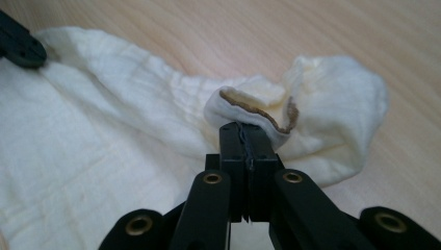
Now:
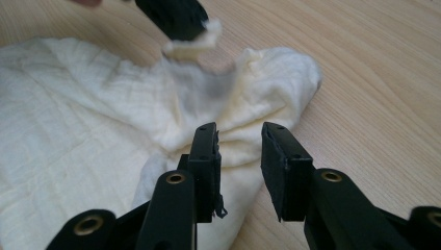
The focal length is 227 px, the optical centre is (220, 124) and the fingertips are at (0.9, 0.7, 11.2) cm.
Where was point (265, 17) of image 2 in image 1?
[306, 18]
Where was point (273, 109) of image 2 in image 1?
[328, 145]
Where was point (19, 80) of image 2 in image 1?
[33, 81]
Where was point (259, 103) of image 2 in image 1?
[313, 136]
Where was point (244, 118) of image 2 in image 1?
[294, 152]
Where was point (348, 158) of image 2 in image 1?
[405, 198]
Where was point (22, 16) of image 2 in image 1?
[35, 6]
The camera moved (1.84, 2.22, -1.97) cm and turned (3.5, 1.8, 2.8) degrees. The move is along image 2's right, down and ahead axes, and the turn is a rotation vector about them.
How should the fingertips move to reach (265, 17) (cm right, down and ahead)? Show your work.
Match in image 1: (306, 18)
Lens distortion: small
Corrected for the turn = (306, 18) rotated by (-3.5, -1.8, -2.8) degrees = (291, 32)
Disparity in x = 291 - 265 = 26 px
Pixels from centre = 291 - 220 = 71 px
Depth = (focal length * move right - pixels from centre * move ahead) / disparity = (227 * 1.84 - 71 * (-1.97)) / 26 = (417.68 - (-139.87)) / 26 = 557.55 / 26 = 21.4 cm
Right of the camera: about 4.4 cm
Down from the camera: about -10.3 cm
From the fingertips = (right, down, depth) - fingertips = (4.4, -10.3, 21.4) - (0.9, 0.7, 11.2) = (3.5, -11.0, 10.2) cm
Would the fingertips close on that exact spot? no
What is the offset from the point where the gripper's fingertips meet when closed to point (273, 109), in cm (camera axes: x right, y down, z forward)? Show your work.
Match in image 1: (328, 145)
Lens distortion: small
Corrected for the turn = (328, 145) rotated by (-3.5, -1.8, -2.8) degrees = (321, 154)
Disparity in x = 321 - 273 = 48 px
Pixels from centre = 321 - 220 = 101 px
Depth = (focal length * move right - pixels from centre * move ahead) / disparity = (227 * 1.84 - 101 * (-1.97)) / 48 = (417.68 - (-198.97)) / 48 = 616.65 / 48 = 12.8 cm
Right of the camera = (x - centre x) * depth / focal length = (273 - 220) * 12.8 / 227 = 3.0 cm
Down from the camera = (y - centre y) * depth / focal length = (109 - 124) * 12.8 / 227 = -0.8 cm
From the fingertips = (right, down, depth) - fingertips = (3.0, -0.8, 12.8) - (0.9, 0.7, 11.2) = (2.1, -1.5, 1.6) cm
Would the fingertips close on that exact spot? no
